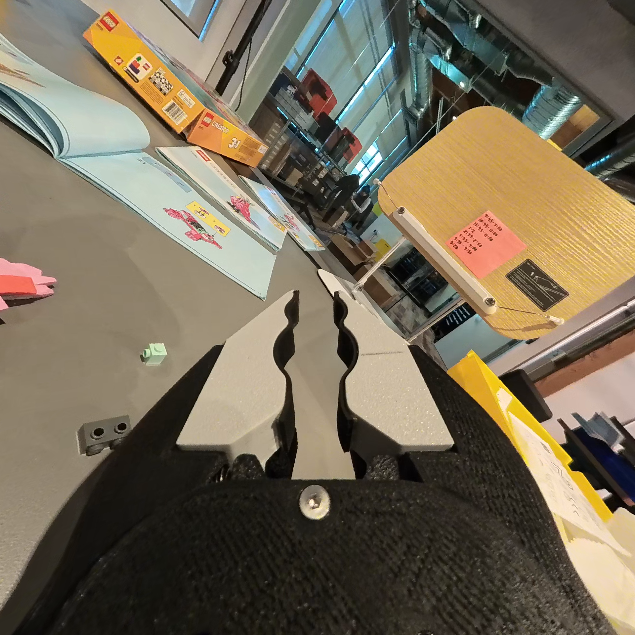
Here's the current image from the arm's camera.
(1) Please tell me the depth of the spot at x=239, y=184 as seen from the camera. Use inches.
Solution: about 19.5 inches
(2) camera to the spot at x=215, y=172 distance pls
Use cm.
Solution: about 43.1 centimetres
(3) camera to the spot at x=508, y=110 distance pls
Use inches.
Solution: about 135.2 inches
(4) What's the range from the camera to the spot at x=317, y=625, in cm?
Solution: about 3.7 centimetres
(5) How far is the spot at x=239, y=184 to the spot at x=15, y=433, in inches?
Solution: about 19.3 inches
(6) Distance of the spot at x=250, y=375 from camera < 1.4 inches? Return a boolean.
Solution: false
